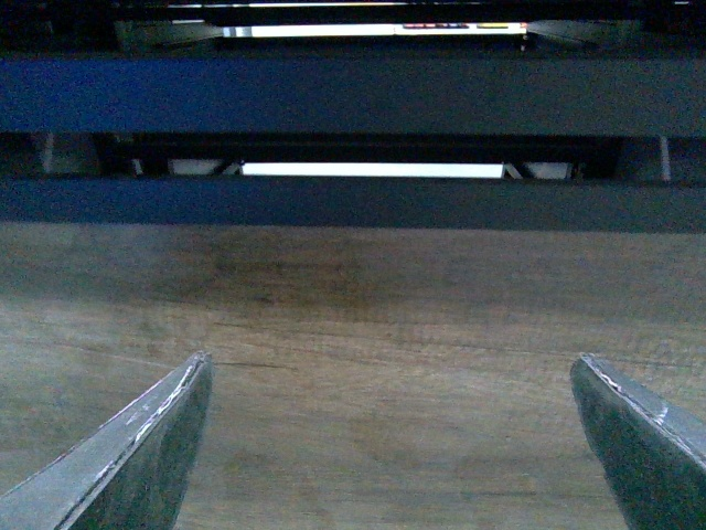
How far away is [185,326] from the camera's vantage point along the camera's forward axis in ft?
0.932

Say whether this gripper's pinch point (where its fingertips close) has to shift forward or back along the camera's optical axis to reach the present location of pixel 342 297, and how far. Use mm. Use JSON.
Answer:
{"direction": "forward", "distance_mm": 166}

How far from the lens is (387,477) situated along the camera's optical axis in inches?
13.38

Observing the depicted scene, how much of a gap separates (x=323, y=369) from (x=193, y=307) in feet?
0.304

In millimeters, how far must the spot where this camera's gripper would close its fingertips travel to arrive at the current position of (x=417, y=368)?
193

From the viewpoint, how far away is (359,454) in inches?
12.92

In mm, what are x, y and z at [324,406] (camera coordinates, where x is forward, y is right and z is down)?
(308, -20, 96)

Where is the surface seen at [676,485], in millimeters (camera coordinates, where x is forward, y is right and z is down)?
(72, 53, 35)

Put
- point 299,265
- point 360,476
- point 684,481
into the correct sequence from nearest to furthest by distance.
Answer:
point 684,481 < point 299,265 < point 360,476

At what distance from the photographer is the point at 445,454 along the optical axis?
1.059 feet

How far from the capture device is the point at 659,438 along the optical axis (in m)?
0.075

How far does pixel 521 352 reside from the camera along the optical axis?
0.898 ft

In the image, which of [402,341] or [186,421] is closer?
[186,421]

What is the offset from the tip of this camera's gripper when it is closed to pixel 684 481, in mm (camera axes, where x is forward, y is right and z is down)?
(-30, 46, 12)

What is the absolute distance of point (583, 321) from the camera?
0.261 m

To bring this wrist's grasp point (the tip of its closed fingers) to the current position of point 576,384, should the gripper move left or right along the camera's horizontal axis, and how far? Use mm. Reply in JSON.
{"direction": "right", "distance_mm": 43}

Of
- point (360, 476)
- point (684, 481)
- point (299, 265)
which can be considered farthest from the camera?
point (360, 476)

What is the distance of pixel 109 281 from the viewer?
0.899ft

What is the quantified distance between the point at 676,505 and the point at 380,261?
19.1 centimetres

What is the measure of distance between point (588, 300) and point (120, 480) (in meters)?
0.256

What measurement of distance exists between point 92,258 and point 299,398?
0.160m

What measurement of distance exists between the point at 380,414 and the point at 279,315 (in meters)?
0.103

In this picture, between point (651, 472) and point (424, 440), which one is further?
point (424, 440)

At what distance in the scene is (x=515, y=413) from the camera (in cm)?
29.7

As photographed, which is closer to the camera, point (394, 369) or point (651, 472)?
point (651, 472)

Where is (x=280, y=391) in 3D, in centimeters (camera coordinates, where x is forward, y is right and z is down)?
(30.3, -5.0, 8.4)

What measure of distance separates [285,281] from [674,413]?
21.2 cm
